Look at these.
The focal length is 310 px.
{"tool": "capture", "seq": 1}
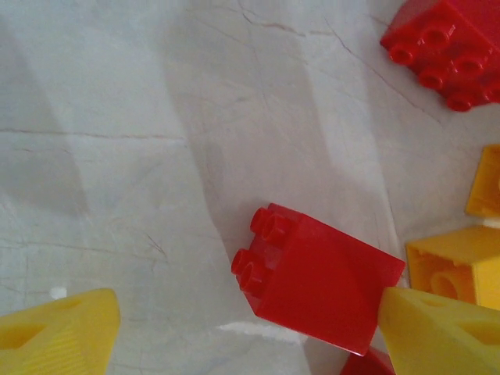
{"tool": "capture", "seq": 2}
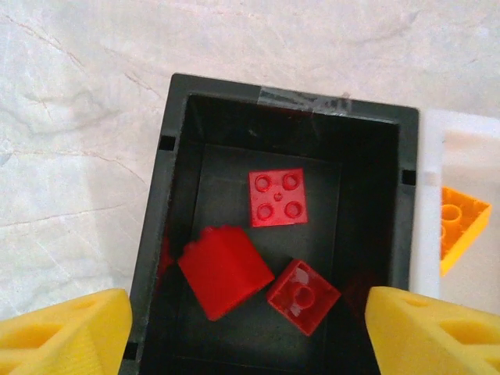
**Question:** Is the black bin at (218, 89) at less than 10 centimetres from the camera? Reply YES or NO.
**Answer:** NO

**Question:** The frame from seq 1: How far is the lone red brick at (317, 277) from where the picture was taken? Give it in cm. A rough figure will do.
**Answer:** 9

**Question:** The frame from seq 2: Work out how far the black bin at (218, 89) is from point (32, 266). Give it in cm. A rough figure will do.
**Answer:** 17

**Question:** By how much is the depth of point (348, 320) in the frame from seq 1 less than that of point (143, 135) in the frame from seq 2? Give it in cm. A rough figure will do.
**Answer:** 13

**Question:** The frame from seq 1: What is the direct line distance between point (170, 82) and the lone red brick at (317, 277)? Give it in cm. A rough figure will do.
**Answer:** 8

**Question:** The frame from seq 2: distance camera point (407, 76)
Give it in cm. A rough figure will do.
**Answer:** 23

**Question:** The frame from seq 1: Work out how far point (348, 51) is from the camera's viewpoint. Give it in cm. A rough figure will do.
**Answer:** 12

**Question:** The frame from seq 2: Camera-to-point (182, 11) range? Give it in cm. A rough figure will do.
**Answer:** 24

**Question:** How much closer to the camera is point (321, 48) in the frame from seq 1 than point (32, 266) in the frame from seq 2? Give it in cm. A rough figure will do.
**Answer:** 9

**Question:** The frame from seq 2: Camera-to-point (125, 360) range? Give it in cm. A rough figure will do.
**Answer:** 12

